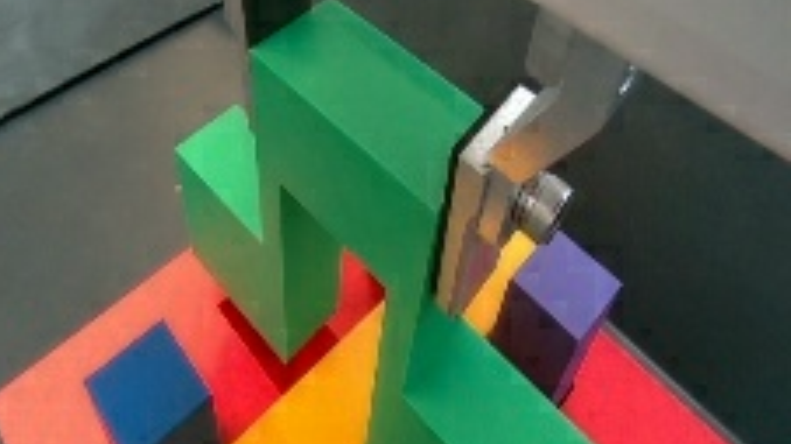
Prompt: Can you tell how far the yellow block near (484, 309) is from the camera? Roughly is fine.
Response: 23 centimeters.

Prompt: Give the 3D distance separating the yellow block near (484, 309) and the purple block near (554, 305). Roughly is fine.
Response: 4 centimeters.

